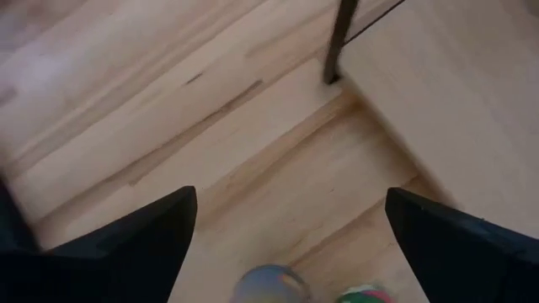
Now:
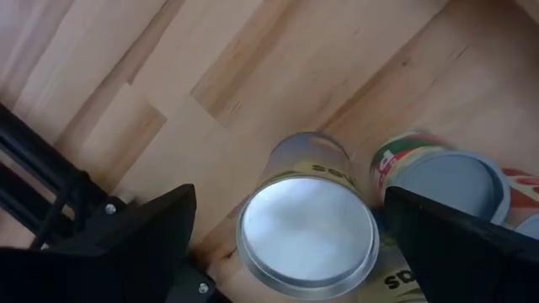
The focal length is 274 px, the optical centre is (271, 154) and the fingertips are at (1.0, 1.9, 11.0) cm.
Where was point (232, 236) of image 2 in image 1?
out of view
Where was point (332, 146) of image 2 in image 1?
[298, 286]
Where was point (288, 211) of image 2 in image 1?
out of view
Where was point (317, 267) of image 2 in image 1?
out of view
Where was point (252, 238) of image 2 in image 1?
out of view
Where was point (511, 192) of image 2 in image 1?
out of view
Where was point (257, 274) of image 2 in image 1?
out of view
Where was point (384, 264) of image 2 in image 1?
out of view
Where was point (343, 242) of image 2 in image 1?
out of view
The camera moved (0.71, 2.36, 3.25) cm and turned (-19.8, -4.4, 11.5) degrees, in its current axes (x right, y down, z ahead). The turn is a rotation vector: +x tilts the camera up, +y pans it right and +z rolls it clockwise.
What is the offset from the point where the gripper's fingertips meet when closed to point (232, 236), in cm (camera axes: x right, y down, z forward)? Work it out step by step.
In image 1: out of view, so can't triangulate
Depth ≈ 24.4 cm
Right of the camera = (x - centre x) · depth / focal length = (232 - 271) · 24.4 / 274 = -3.5 cm
Down from the camera = (y - centre y) · depth / focal length = (236 - 154) · 24.4 / 274 = 7.3 cm
From the fingertips = (right, down, depth) - fingertips = (-3.5, 7.3, 24.4) - (1.0, 1.9, 11.0) = (-4.5, 5.4, 13.4) cm
Between the fingers? no
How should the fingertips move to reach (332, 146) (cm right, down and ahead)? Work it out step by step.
In image 1: (298, 286)
Lens distortion: small
With the camera's turn undone = (298, 286) rotated by (19.8, 4.4, -11.5) degrees = (331, 175)
Shift in y = 175 - 146 = 29 px
Pixels from centre = 175 - 154 = 21 px
Depth = (focal length · move down - pixels from centre · move ahead) / shift = (274 · 2.36 - 21 · 3.25) / 29 = (646.64 - 68.25) / 29 = 578.39 / 29 = 19.9 cm
Right of the camera = (x - centre x) · depth / focal length = (332 - 271) · 19.9 / 274 = 4.4 cm
Down from the camera = (y - centre y) · depth / focal length = (146 - 154) · 19.9 / 274 = -0.6 cm
From the fingertips = (right, down, depth) - fingertips = (4.4, -0.6, 19.9) - (1.0, 1.9, 11.0) = (3.4, -2.5, 8.9) cm
Between the fingers? no
